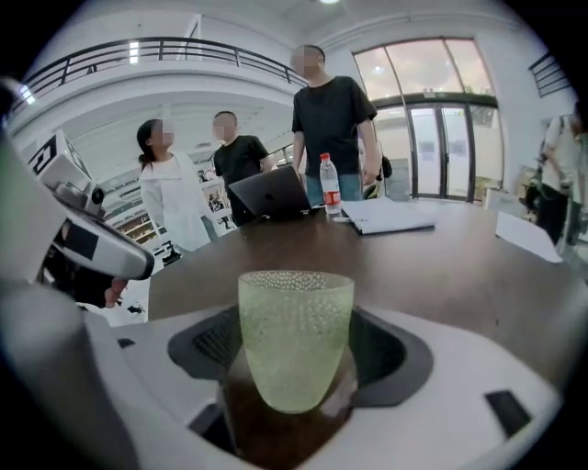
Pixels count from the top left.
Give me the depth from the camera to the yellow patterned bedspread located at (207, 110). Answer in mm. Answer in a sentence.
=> This image doesn't seem to have a yellow patterned bedspread in it.
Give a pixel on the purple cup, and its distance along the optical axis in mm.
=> I don't see the purple cup anywhere in the frame.
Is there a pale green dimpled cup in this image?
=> Yes
